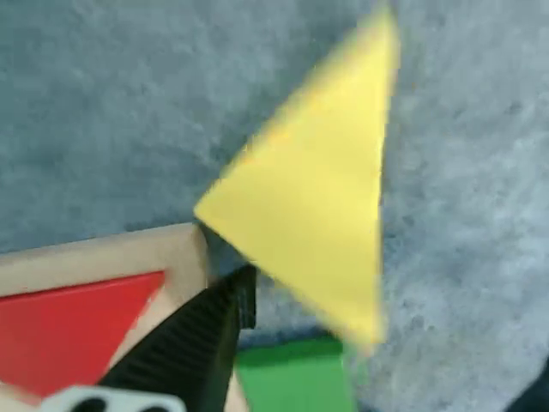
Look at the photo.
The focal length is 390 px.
The distance from the camera to the counter at pixel 103,103 comes out to 10.4 centimeters.
The estimated depth of the red triangle at pixel 77,313 from the camera is 11.8 centimeters.
Looking at the point at 7,348 and the point at 79,21, the camera sits closer to the point at 79,21.
From the viewpoint of this photo, the tray at pixel 103,253 is 11.1 centimeters away.
The real-world distance between the tray at pixel 103,253 and the point at 251,196 is approximately 4.6 centimeters.
From the camera's viewpoint, the closer of the yellow triangle at pixel 317,215 and the point at 321,351 is the yellow triangle at pixel 317,215.
